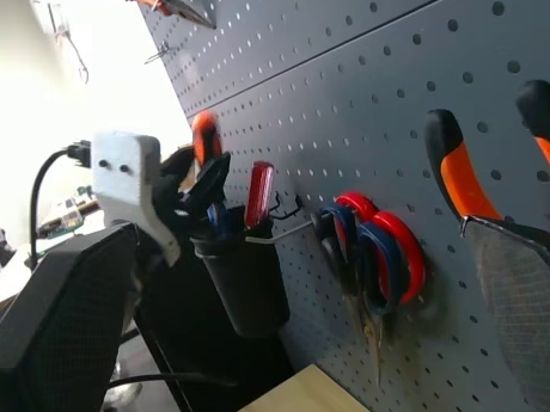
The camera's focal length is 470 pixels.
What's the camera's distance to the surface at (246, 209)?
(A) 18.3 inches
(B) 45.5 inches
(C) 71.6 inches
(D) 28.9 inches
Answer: (A) 18.3 inches
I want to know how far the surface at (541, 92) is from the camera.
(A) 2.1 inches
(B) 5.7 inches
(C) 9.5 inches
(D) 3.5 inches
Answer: (B) 5.7 inches
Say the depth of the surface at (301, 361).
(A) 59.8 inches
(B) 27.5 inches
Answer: (B) 27.5 inches
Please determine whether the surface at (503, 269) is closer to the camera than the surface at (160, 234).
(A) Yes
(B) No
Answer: (A) Yes
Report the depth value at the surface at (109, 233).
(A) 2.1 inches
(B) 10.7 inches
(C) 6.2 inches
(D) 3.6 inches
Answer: (D) 3.6 inches
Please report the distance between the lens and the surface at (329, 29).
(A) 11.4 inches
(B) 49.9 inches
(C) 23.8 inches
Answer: (A) 11.4 inches
